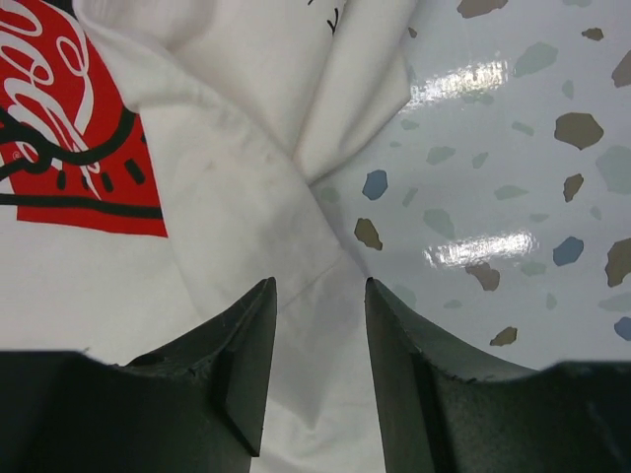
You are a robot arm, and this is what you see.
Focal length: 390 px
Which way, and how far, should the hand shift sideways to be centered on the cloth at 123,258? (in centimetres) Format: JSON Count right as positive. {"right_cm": -12.0}
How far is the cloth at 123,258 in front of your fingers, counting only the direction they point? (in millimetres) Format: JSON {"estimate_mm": 60}
